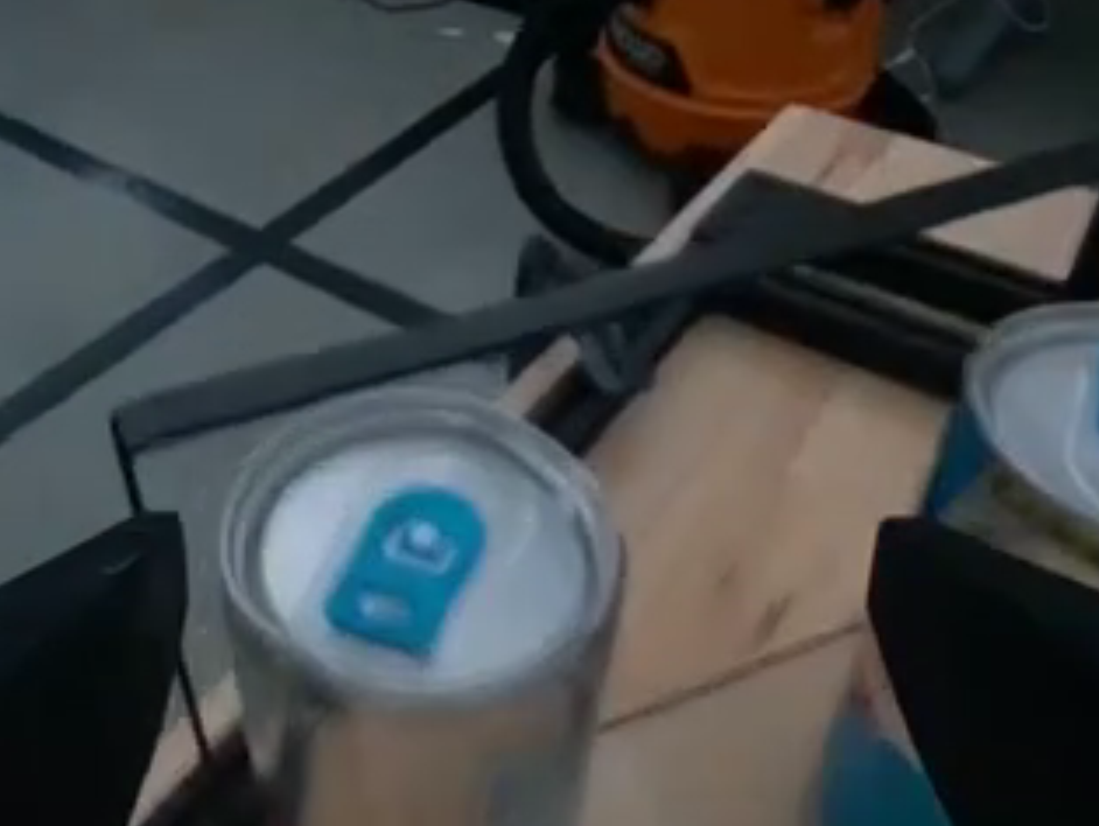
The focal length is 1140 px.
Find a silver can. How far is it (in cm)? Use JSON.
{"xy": [418, 537], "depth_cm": 15.2}
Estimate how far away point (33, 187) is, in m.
2.077
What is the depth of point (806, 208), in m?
0.488
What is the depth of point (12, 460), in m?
1.568
